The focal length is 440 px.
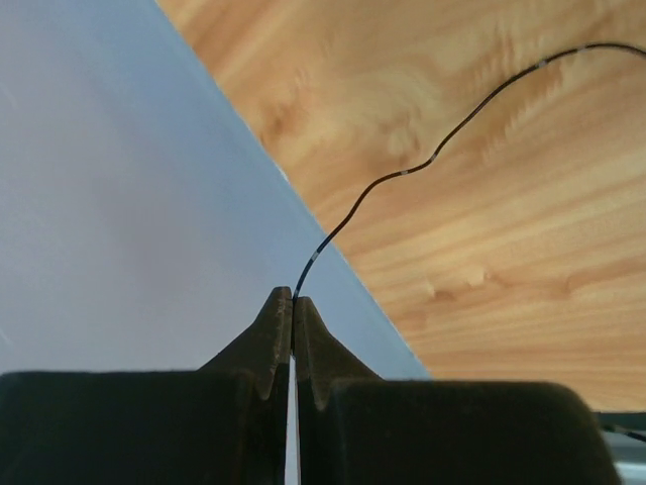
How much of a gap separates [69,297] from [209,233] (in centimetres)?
7.7

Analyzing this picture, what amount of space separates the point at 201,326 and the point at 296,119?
0.115m

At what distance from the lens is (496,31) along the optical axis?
15.0cm

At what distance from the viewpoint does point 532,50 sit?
14.8 centimetres

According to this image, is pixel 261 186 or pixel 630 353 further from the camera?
pixel 261 186

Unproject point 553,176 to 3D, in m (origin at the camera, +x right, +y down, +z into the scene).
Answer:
(0.086, -0.025, 0.168)

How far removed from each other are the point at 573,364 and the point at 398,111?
0.482 ft

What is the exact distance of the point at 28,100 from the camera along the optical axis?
196 mm

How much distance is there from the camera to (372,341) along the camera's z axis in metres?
0.280

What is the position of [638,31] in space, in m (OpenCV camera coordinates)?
(0.093, -0.062, 0.134)

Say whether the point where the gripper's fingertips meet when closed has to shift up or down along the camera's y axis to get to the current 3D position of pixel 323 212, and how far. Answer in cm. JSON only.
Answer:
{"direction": "up", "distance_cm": 3.6}

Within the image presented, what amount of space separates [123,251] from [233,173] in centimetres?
7.3

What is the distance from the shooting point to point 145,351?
0.201m

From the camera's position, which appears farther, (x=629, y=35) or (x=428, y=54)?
(x=428, y=54)

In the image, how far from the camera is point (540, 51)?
0.147 meters

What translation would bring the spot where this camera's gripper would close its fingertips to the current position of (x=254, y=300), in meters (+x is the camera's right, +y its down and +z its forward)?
(-0.029, 0.013, 0.098)

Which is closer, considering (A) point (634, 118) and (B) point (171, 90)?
(A) point (634, 118)

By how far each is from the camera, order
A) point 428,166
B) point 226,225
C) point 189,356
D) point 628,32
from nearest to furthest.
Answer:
1. point 628,32
2. point 428,166
3. point 189,356
4. point 226,225

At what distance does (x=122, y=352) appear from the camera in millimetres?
194

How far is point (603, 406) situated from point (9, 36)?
0.340m

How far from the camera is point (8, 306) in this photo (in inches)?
6.64

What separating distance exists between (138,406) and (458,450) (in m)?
0.024

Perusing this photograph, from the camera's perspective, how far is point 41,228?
185mm

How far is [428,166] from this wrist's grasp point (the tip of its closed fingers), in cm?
8.6

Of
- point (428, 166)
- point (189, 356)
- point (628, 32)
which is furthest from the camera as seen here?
point (189, 356)

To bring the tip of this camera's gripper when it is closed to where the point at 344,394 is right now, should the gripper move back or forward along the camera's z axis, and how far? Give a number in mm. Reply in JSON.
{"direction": "back", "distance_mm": 115}

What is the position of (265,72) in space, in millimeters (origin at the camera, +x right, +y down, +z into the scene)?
(-27, -78, 200)
